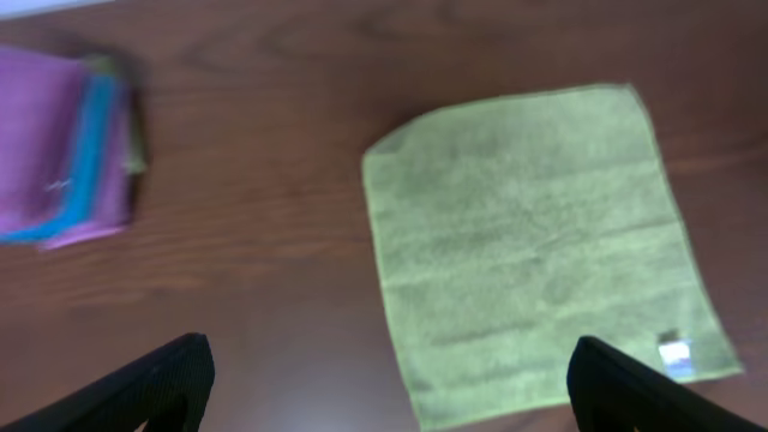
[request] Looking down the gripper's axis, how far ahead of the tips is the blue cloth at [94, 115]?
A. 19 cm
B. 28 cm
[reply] B. 28 cm
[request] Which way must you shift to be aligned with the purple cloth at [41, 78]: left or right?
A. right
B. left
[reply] B. left
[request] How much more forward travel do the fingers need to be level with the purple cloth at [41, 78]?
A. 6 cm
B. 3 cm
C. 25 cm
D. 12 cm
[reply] C. 25 cm
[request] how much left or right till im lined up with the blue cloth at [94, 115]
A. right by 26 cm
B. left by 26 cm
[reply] B. left by 26 cm
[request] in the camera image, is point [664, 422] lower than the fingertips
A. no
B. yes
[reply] B. yes
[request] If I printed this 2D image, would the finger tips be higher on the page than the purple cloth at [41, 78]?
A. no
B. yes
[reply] A. no
